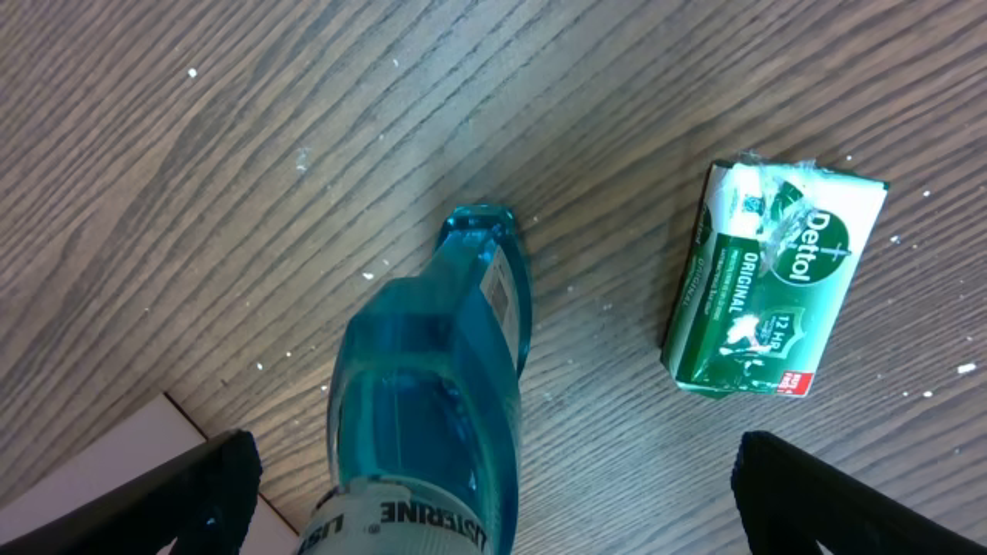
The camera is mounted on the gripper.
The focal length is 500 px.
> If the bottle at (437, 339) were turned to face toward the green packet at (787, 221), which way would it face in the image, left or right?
Right
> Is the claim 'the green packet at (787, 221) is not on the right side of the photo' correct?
No
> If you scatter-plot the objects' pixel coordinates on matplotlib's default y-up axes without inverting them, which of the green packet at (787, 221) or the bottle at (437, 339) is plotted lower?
The green packet
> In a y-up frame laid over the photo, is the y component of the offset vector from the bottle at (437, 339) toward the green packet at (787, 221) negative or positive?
Positive
